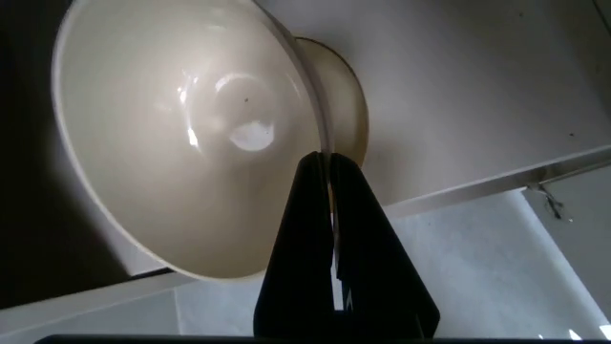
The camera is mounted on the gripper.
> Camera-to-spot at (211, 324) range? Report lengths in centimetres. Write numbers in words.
Seventy-nine centimetres
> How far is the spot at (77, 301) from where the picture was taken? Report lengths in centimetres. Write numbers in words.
Twenty-eight centimetres
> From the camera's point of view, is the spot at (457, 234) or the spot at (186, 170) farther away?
The spot at (457, 234)
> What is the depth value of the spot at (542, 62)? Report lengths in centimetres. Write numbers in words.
Nineteen centimetres
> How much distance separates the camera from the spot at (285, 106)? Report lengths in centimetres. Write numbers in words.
Twenty centimetres
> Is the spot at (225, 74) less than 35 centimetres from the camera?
Yes
